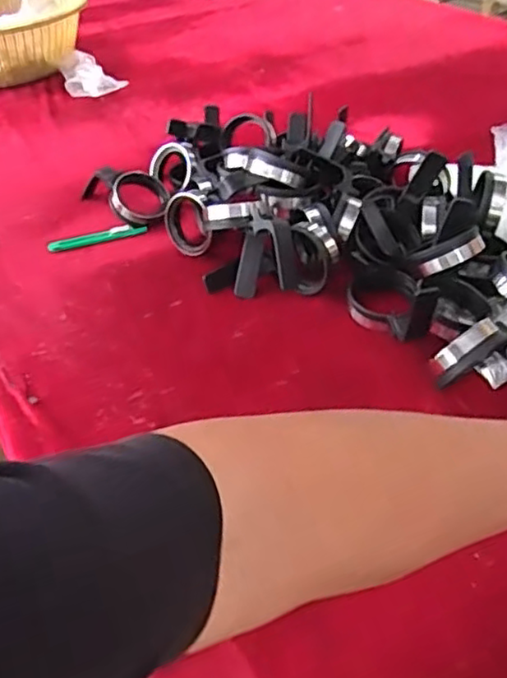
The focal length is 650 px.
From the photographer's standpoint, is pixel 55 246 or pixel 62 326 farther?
pixel 55 246

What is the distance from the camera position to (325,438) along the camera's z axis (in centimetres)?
30.6

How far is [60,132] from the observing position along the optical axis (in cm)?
99.1

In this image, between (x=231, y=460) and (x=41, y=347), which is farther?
(x=41, y=347)

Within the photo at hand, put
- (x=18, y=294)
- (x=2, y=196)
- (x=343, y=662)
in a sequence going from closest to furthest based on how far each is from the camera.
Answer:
(x=343, y=662), (x=18, y=294), (x=2, y=196)

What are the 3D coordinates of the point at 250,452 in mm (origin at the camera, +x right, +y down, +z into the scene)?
(-2, 47, 287)

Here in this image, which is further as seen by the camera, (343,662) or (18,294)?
(18,294)

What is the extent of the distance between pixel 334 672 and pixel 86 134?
826mm

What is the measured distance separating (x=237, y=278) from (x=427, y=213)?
0.693 feet

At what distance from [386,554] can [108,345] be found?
0.384 metres

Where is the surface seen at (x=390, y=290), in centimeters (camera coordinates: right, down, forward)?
(13.6, -5.2, 66.3)

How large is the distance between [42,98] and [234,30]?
1.562 ft

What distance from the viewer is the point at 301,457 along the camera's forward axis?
29.6cm

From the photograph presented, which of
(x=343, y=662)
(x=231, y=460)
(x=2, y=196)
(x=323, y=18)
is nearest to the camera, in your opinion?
(x=231, y=460)

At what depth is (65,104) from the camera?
107.3 cm

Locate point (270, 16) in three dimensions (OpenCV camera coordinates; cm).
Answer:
(3.9, -72.7, 140.5)

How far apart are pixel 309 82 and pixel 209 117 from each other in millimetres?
355

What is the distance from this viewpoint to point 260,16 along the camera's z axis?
1.413m

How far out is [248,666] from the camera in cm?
42.2

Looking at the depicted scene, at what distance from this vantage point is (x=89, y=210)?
810 millimetres

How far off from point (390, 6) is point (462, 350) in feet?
3.950

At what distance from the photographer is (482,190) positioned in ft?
2.236

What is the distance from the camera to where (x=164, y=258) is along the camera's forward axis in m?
0.718
